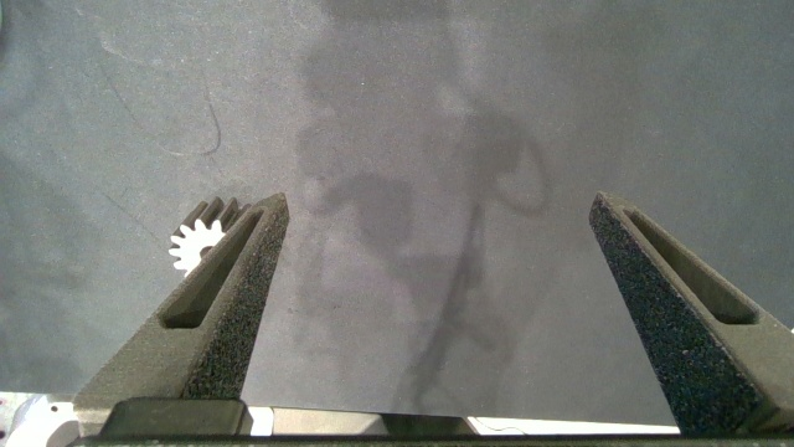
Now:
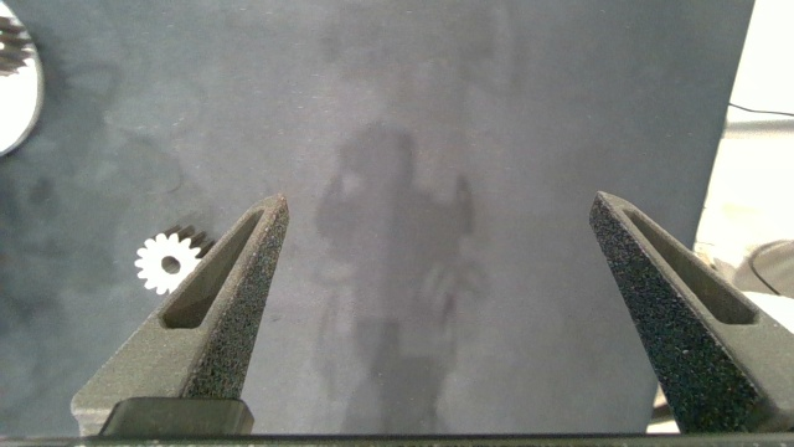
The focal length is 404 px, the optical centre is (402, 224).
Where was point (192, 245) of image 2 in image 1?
hidden
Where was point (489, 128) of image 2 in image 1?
[655, 97]
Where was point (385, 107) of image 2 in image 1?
[517, 55]
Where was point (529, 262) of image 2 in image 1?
hidden
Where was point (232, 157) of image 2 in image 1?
[291, 113]
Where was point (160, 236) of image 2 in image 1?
[197, 224]
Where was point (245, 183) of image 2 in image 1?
[307, 149]
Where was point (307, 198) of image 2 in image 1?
[389, 174]
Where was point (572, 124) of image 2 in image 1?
[774, 99]
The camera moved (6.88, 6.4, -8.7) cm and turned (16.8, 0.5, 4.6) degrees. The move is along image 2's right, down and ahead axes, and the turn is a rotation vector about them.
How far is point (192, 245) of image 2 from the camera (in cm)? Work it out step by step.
Same point in image 1: hidden, so can't triangulate
Depth: about 31.8 cm
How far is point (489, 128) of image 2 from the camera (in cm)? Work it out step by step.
Same point in image 1: (655, 97)
Lens distortion: small
With the camera's turn undone = (655, 97) rotated by (-16.8, -0.5, -4.6) degrees = (631, 201)
Shift in x = 631 - 489 = 142 px
Pixels from centre = 631 - 402 = 229 px
Depth = (focal length * move right - pixels from centre * move ahead) / shift = (404 * 6.88 - 229 * (-8.7)) / 142 = (2779.52 - (-1992.3)) / 142 = 4771.82 / 142 = 33.6 cm
